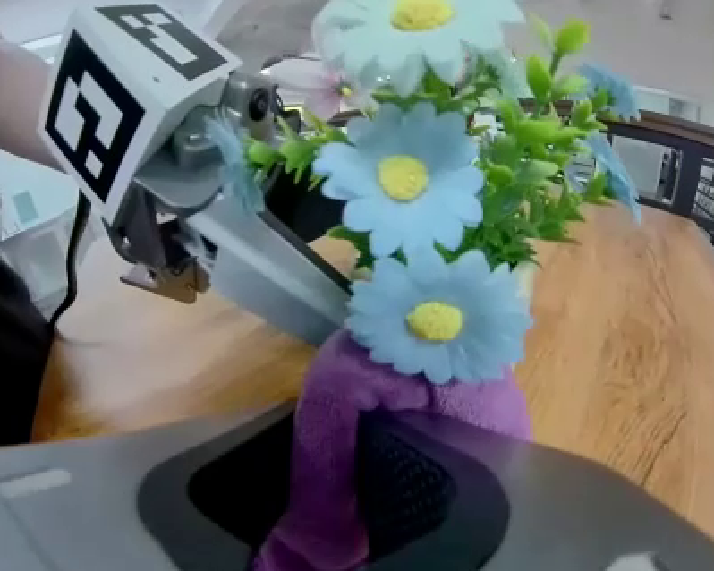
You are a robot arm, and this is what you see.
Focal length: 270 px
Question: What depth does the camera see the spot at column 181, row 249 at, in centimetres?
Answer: 11.1 cm

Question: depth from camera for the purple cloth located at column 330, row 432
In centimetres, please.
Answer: 8.9 cm

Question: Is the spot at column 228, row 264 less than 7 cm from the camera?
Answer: No

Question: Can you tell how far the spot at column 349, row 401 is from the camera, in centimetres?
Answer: 8.9 cm

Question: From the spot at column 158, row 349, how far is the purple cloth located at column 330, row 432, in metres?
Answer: 0.190 m

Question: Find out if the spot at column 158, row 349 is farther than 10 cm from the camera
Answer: Yes

